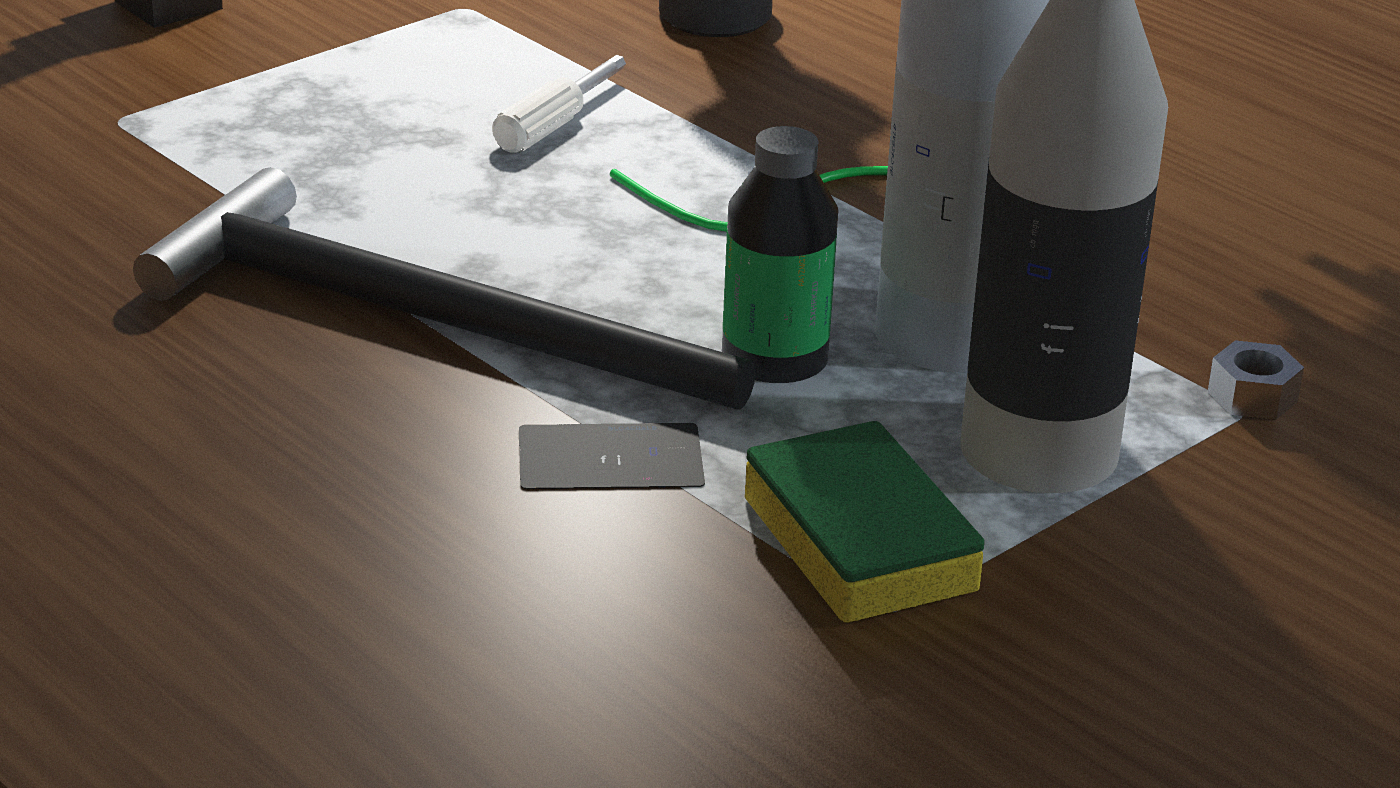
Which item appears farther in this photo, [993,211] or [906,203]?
[906,203]

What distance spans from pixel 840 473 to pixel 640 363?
0.471ft

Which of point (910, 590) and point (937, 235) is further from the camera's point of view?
point (937, 235)

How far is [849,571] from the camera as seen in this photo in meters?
1.145

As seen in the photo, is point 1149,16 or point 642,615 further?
point 1149,16

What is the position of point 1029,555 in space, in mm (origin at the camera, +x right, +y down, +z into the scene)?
(149, 73, 1209)

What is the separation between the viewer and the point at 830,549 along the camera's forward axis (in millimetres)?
1158

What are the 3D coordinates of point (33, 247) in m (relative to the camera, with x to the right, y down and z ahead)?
(-0.353, -0.078, 1.416)

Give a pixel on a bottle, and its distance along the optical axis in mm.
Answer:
(781, 260), 1288 mm

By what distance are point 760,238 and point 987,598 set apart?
0.219m

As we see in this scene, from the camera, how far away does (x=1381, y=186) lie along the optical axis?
5.016ft

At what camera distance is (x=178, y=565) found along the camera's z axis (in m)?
1.180

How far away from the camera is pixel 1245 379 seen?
4.280ft

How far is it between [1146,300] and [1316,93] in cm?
29.5

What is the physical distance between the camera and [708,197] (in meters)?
1.489

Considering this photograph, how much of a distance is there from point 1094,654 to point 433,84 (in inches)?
24.88

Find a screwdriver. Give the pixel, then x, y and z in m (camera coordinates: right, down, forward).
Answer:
[548, 108], at (-0.087, -0.164, 1.532)

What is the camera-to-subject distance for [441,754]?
107.8 cm

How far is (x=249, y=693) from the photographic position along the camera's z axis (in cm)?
110.6
